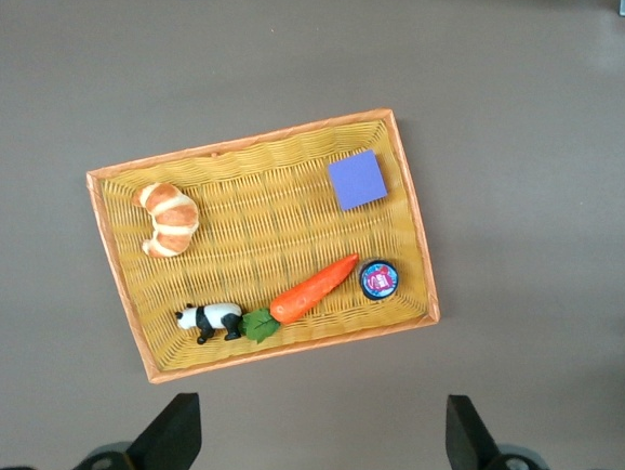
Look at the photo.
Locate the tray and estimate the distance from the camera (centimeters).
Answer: 271,219, 59.3cm
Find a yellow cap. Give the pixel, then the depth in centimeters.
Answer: I can't see the yellow cap here.
